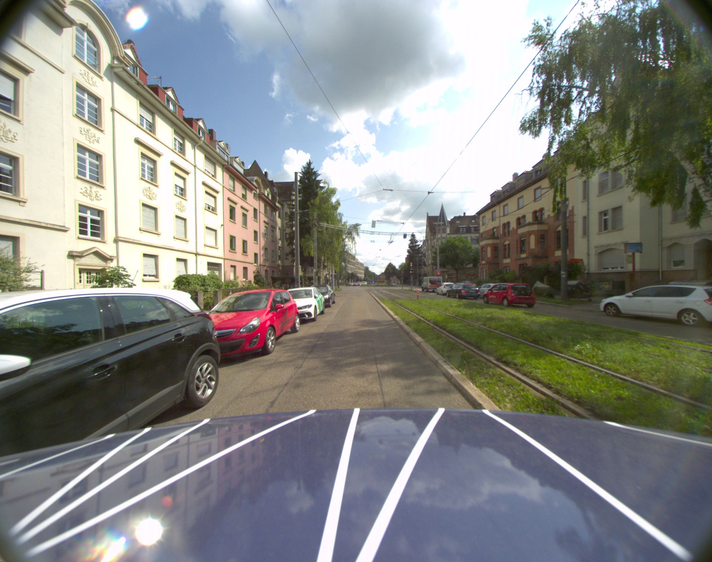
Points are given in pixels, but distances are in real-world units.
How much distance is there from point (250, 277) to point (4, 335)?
31522 mm

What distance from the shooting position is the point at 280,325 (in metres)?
6.57

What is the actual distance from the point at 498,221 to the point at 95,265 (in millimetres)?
48141

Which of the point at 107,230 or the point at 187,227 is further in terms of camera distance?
the point at 187,227

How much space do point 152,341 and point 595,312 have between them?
19209 millimetres

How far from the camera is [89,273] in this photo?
1296cm

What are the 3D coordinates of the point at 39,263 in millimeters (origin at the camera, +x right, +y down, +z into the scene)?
(-13631, -892, 10706)

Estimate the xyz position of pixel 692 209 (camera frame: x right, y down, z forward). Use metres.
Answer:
(15.58, -3.46, 11.61)

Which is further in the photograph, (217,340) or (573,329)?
(573,329)

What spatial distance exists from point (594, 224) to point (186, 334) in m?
31.8

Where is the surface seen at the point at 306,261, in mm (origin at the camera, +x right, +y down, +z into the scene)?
(-8323, -3695, 40851)

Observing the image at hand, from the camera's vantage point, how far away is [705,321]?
27.1 feet

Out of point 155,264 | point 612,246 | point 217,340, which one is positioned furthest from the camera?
point 612,246

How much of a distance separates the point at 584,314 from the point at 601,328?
6921 mm

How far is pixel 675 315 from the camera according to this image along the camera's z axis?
9.06m

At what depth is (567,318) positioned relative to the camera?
37.6 feet

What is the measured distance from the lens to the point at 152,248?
1643 cm

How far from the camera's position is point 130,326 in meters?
2.87

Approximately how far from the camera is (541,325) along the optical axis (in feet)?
29.2

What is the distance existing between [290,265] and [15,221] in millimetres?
34688

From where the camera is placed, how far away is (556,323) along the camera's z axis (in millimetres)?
9301

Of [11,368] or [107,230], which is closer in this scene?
[11,368]

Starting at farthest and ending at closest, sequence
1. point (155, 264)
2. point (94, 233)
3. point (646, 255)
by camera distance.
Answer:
1. point (646, 255)
2. point (155, 264)
3. point (94, 233)
